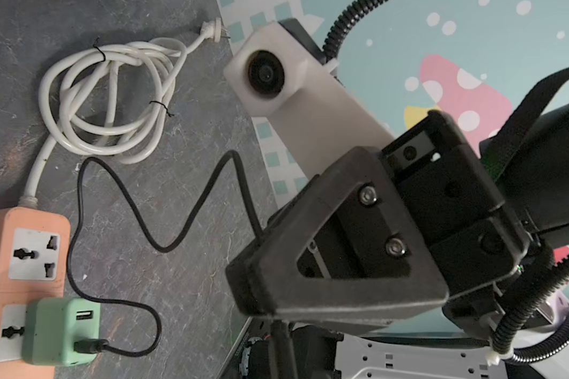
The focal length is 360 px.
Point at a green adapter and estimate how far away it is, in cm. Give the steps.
Location: (63, 321)
Opposite edges: (23, 331), (98, 331)
Apparent size = 98 - 23 = 75 px
Actual size ~ 5.2 cm
Depth = focal length * actual size / apparent size = 360 * 5.2 / 75 = 25.0 cm
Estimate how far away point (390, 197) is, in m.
0.150
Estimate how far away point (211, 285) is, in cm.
49.3
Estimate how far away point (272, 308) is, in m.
0.103
